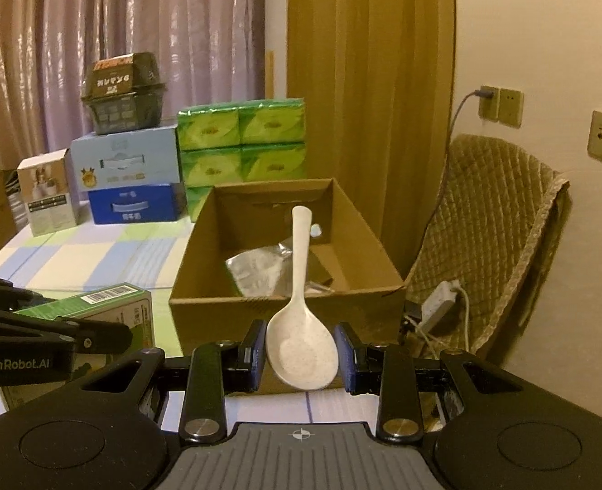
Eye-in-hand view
### What's the z-distance of point (66,56) from the camera? No need to be exact.
about 121 cm

### Depth of point (421,173) from the viewer? No need to be exact.
about 98 cm

### Which one is less deep in the scene, point (170,208) or point (404,208)?
point (170,208)

### Determine whether point (175,92) or point (353,163) is closer to the camera.
point (353,163)

### How far does point (459,53) lie from the point of view of this shot? No need to be exact.
about 80 cm

